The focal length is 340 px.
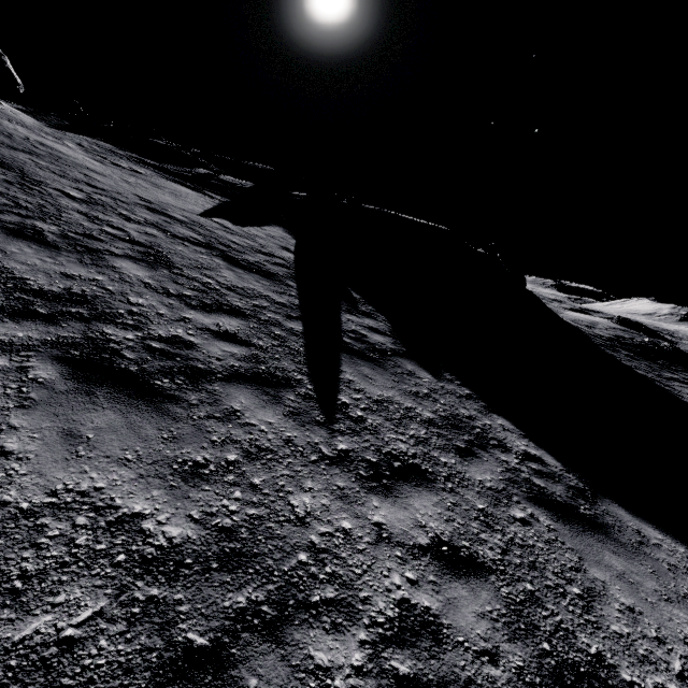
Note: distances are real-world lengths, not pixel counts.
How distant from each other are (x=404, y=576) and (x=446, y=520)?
0.97 m

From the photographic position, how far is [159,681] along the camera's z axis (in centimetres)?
181

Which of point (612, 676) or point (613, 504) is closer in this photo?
point (612, 676)

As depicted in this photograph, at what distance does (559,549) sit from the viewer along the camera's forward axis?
3.94 meters

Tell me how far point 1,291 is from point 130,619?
4.34m

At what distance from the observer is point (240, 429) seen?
12.1 ft

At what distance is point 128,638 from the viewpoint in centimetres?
191

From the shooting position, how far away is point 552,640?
288 cm

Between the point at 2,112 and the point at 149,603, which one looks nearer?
the point at 149,603

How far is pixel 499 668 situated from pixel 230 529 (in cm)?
223

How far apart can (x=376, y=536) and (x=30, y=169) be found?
13166 mm

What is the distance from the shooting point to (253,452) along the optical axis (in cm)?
348

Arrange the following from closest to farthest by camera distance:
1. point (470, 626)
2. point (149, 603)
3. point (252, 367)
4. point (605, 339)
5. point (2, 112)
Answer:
point (149, 603) → point (470, 626) → point (252, 367) → point (2, 112) → point (605, 339)

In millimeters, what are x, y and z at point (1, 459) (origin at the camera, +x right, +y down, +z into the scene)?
(-2481, 837, 2492)

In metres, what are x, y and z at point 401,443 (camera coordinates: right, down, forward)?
(0.77, 1.34, 4.63)

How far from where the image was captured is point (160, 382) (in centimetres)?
387

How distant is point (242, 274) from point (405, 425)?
18.5 ft

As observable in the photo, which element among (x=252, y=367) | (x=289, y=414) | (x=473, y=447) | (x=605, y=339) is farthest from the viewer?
(x=605, y=339)

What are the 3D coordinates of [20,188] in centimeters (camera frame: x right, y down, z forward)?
(-748, -360, 797)

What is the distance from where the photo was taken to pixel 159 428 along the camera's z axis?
329 centimetres

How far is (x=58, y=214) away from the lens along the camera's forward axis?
7383 millimetres

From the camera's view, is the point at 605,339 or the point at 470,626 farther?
the point at 605,339

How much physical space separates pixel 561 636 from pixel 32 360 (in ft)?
18.1
